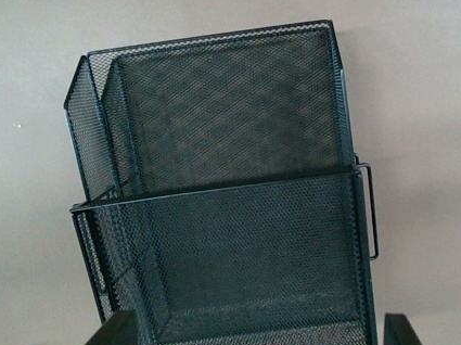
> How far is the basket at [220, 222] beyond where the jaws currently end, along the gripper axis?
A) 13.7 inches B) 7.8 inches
A) 13.7 inches
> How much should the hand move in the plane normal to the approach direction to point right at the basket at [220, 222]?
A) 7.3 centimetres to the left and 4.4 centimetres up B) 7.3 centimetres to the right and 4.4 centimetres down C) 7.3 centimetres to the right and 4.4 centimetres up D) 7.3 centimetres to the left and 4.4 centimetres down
D) 7.3 centimetres to the left and 4.4 centimetres down
